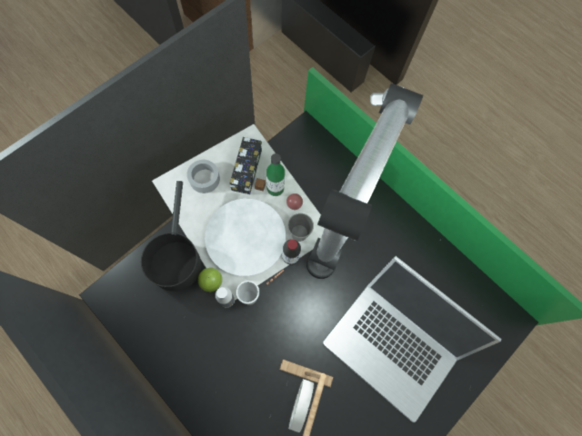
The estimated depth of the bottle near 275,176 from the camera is one hundred thirty-four centimetres.
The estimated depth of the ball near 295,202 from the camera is one hundred forty-two centimetres.
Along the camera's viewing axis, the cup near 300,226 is one hundred forty-four centimetres out.
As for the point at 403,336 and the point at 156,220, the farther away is the point at 156,220.
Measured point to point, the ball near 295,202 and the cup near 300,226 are nine centimetres apart.
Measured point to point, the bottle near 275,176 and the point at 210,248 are thirty-two centimetres apart.
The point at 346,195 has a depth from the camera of seventy-nine centimetres.
